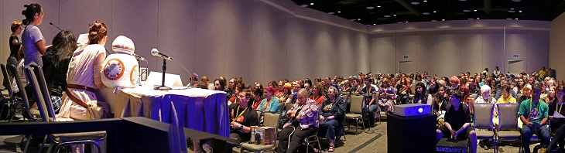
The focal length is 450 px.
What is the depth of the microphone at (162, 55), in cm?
282.2
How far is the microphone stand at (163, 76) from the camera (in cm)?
265.4
